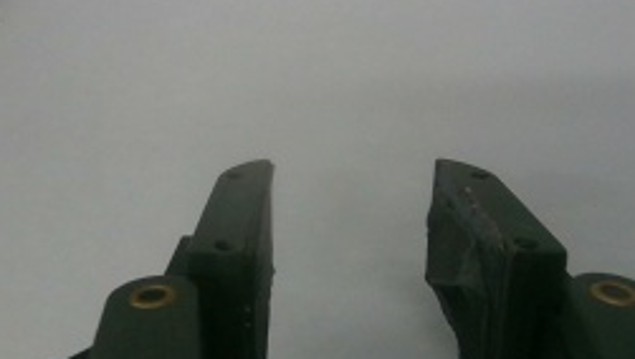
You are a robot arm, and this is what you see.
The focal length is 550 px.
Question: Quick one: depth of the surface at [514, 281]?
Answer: ~7.3 centimeters.

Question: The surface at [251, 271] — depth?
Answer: ~7.4 centimeters.

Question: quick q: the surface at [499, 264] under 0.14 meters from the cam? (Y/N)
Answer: Y.

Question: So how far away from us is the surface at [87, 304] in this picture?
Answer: ~15.1 centimeters.

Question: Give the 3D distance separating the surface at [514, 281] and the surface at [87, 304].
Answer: ~12.1 centimeters.

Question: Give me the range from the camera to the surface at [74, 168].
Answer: ~18.2 centimeters.

